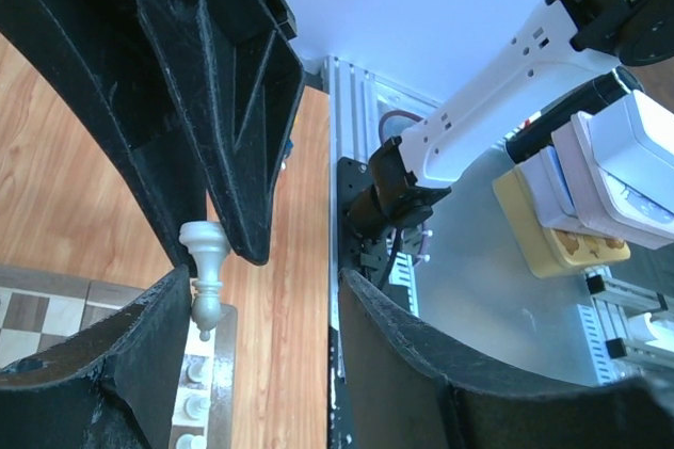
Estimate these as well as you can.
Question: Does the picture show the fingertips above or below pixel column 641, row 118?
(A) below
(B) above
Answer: A

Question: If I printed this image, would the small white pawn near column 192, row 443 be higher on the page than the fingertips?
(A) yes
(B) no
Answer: B

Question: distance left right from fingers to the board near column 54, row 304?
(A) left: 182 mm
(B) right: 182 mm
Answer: A

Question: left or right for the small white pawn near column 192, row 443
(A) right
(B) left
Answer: B

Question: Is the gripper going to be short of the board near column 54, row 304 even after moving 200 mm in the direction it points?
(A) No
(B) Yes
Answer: A

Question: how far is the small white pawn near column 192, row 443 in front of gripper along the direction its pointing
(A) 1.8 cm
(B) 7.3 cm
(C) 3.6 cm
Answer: A

